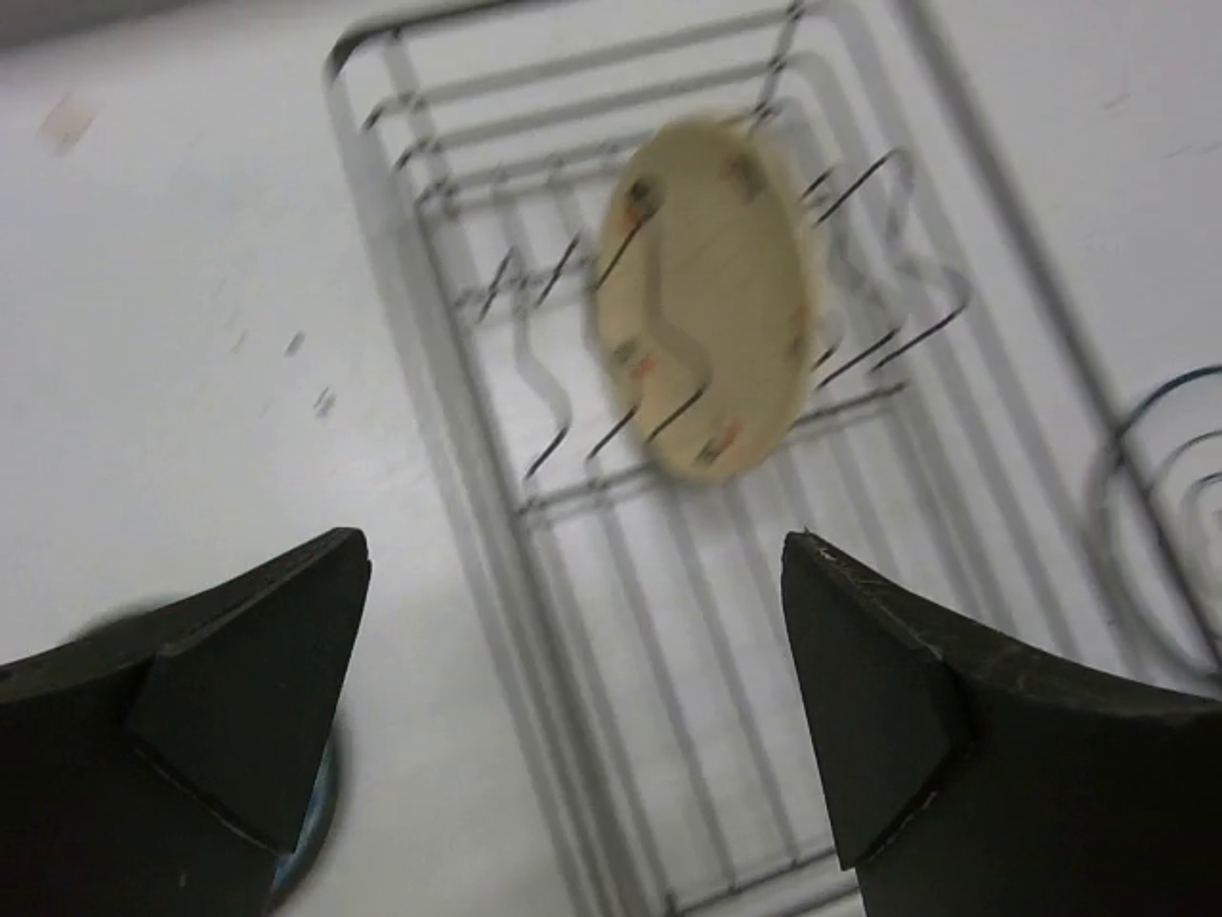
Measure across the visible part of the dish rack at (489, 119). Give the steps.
Actual size ≈ 36.2 cm
Opposite edges: (452, 516), (1073, 317)
Apparent size = √((1073 - 452)² + (516 - 317)²) = 652 px
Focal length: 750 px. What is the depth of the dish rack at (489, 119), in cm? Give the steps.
Depth = focal length · actual size / apparent size = 750 · 36.2 / 652 = 41.6 cm
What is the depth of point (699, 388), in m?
0.332
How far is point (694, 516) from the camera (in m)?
0.380
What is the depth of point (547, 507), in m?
0.375
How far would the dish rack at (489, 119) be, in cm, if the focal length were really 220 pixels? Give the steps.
Depth = focal length · actual size / apparent size = 220 · 36.2 / 652 = 12.2 cm
